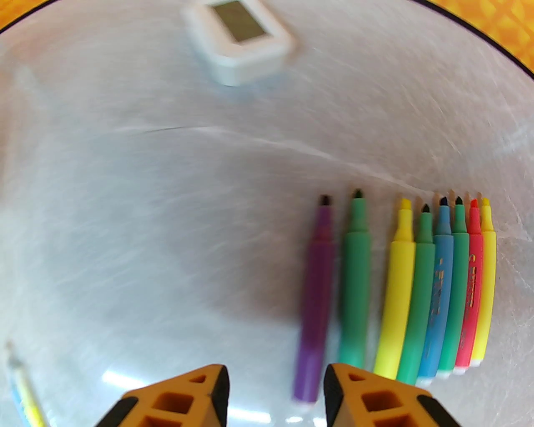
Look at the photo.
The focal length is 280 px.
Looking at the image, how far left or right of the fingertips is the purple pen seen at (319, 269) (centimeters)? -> Right: 2.4 cm.
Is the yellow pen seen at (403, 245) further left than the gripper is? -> No.
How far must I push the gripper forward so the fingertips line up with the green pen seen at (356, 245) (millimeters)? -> Approximately 67 mm.
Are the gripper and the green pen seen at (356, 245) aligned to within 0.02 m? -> No.
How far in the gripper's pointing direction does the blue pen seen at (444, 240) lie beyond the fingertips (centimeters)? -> Approximately 6.8 cm.
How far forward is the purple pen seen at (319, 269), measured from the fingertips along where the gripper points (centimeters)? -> Approximately 6.1 cm.
